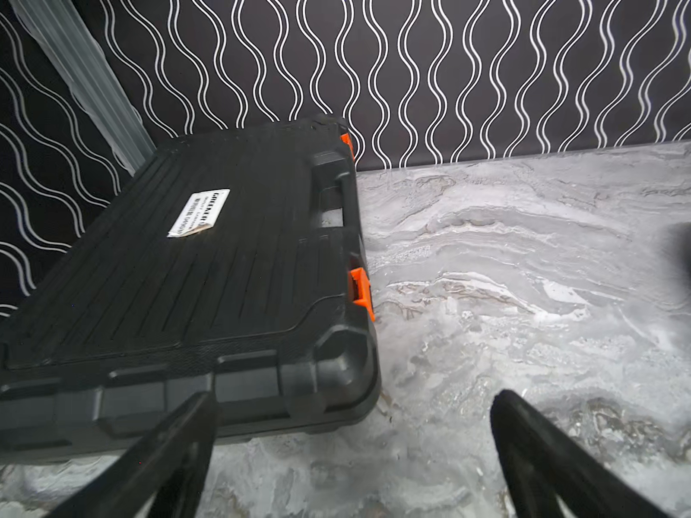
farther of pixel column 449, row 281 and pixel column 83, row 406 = pixel column 449, row 281
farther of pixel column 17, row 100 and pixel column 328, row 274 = pixel column 17, row 100
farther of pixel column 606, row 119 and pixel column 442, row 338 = pixel column 606, row 119
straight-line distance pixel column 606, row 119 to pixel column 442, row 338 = 40.1 centimeters
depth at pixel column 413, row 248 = 31.9 centimeters
